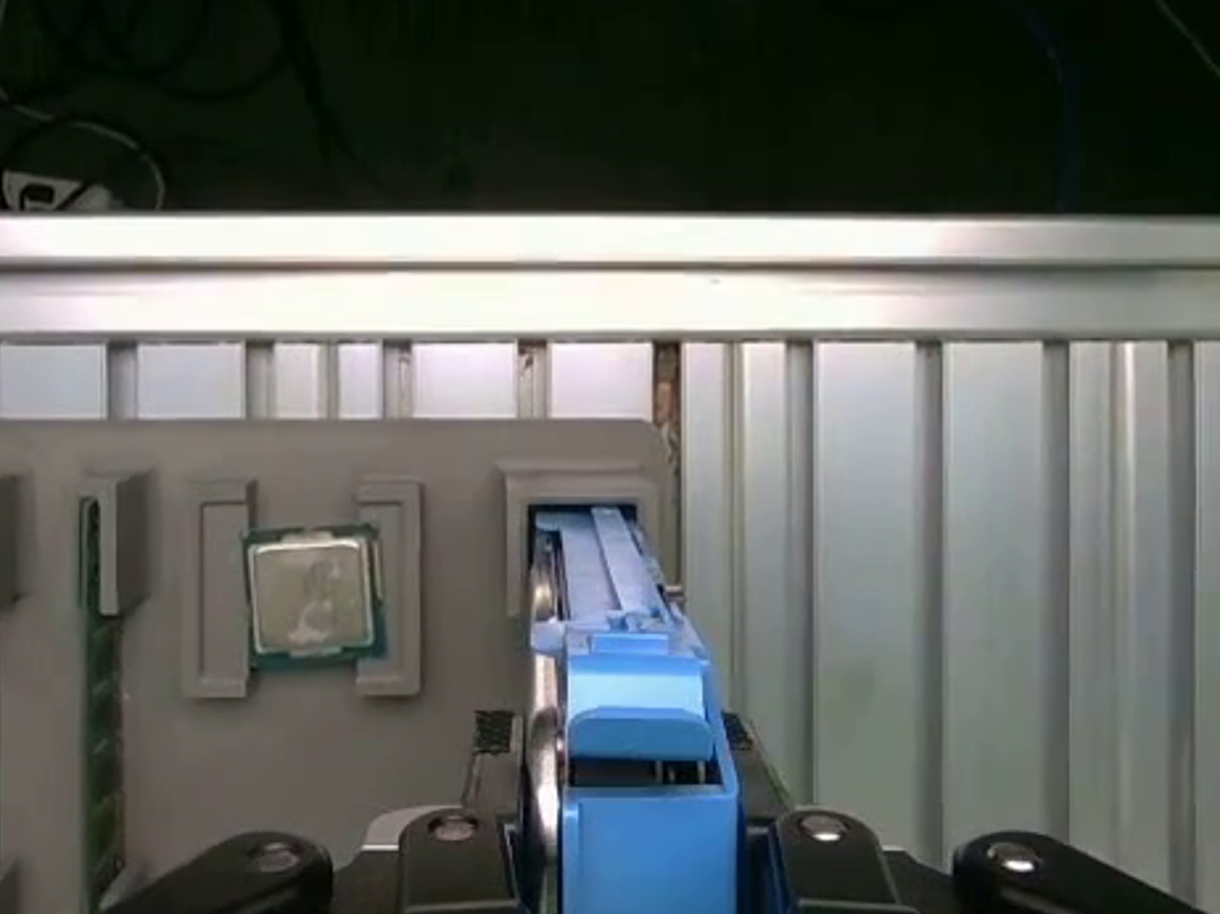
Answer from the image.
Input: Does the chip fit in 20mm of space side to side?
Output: No.
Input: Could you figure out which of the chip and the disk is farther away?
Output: chip
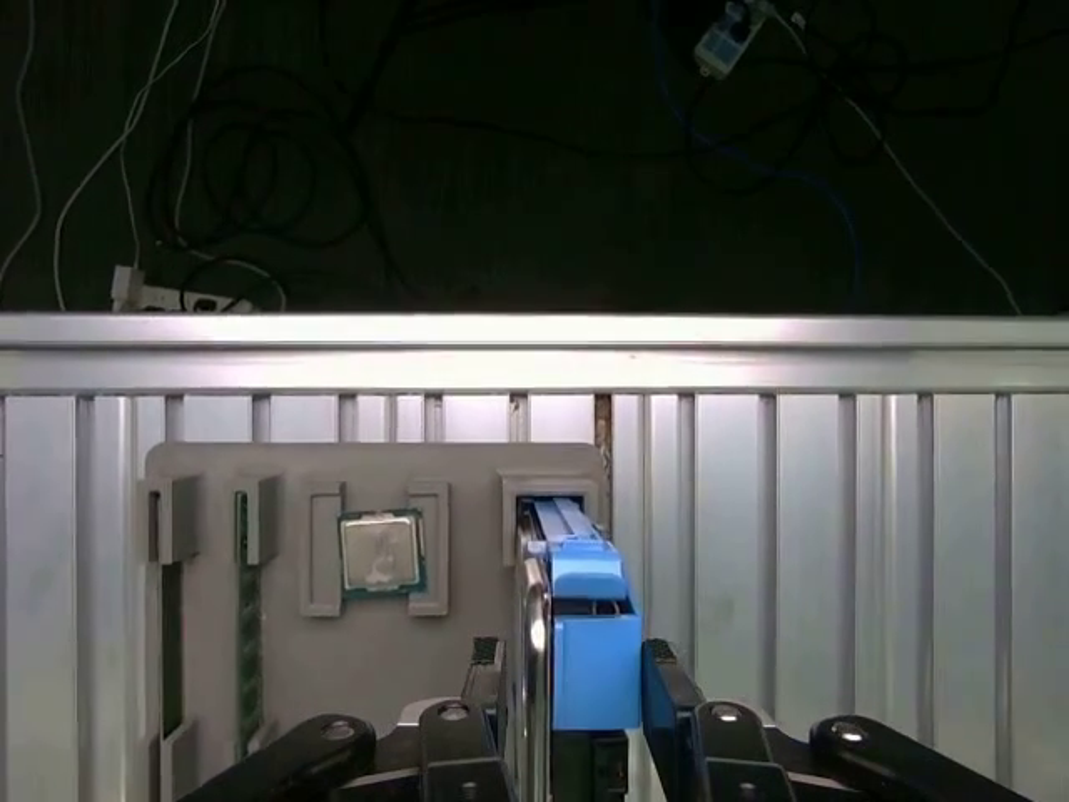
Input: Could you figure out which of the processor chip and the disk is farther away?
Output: processor chip
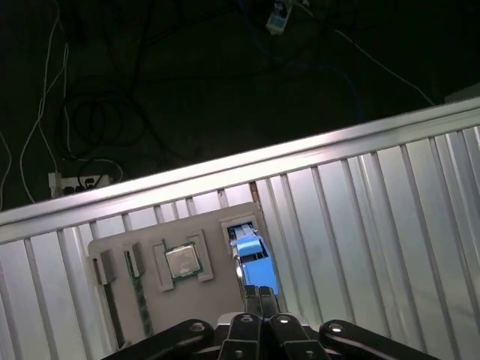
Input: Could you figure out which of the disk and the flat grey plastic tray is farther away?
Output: flat grey plastic tray
